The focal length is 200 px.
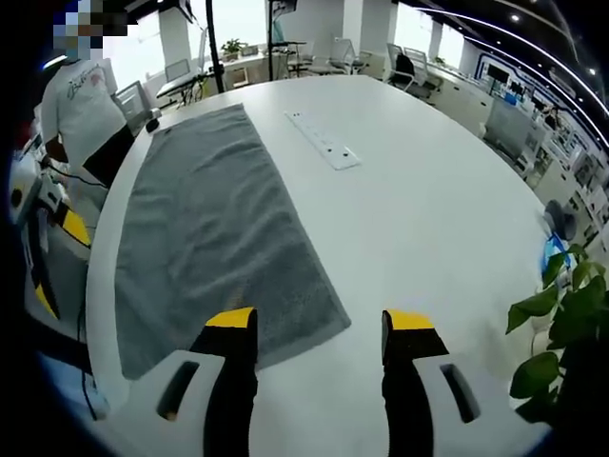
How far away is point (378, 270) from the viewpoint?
0.758 feet

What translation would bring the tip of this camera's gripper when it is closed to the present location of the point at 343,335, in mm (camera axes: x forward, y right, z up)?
(59, 21, -64)

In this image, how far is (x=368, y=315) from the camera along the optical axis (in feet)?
0.653

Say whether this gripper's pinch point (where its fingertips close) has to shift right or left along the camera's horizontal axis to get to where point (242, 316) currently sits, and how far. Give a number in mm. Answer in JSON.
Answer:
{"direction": "left", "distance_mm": 47}

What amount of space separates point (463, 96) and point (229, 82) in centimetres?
315.1

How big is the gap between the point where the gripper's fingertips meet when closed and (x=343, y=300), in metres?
0.092

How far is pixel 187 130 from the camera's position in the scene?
0.476 m

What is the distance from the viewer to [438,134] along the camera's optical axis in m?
0.464

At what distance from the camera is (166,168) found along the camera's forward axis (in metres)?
0.364

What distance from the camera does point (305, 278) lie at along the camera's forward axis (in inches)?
8.92

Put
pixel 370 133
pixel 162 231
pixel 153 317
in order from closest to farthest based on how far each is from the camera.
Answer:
pixel 153 317 → pixel 162 231 → pixel 370 133

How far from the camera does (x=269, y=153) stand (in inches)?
14.79

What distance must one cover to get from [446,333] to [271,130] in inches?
20.15

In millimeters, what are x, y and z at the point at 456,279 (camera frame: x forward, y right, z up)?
(217, 195, -78)

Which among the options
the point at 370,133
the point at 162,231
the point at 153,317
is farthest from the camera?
the point at 370,133

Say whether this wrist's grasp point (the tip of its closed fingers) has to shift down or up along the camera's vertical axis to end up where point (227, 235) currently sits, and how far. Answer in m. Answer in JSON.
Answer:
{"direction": "up", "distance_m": 0.037}

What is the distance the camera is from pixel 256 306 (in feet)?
0.671

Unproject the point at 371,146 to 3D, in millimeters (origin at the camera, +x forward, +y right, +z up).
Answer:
(396, 124, 163)

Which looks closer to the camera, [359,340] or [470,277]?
[359,340]

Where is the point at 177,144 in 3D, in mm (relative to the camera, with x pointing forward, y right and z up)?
(430, -376, 215)

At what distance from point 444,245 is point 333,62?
345.1cm

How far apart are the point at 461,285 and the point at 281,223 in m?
0.268

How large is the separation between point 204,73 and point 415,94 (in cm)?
210.2

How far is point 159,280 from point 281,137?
1.209 feet

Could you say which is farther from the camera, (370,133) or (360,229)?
(370,133)

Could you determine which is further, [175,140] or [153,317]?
[175,140]

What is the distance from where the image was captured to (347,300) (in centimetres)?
21.0
